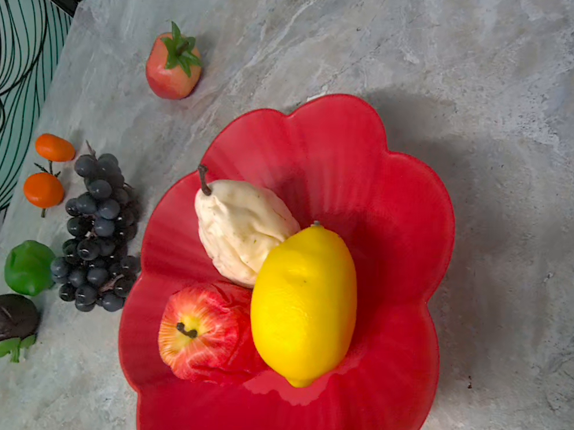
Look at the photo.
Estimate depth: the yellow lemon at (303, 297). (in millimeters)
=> 220 millimeters
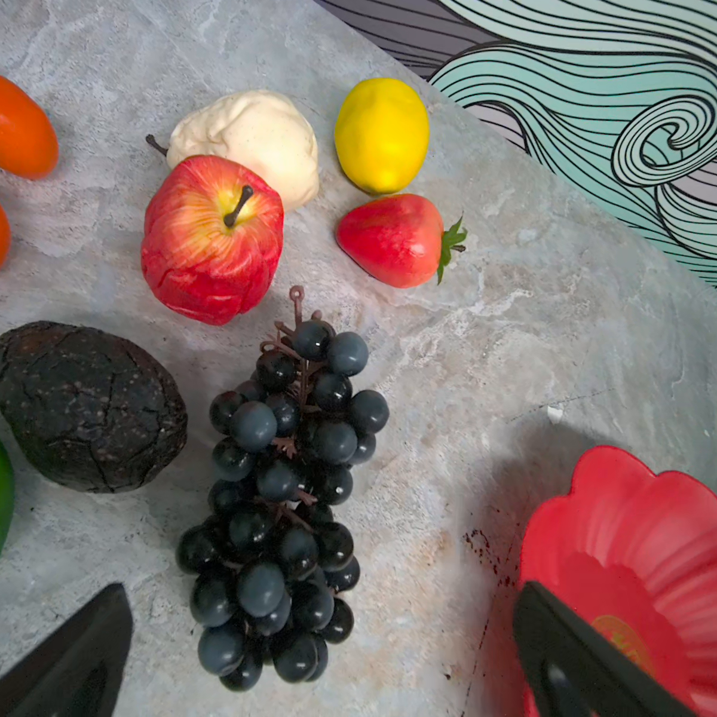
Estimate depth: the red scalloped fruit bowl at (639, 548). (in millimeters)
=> 293 millimeters
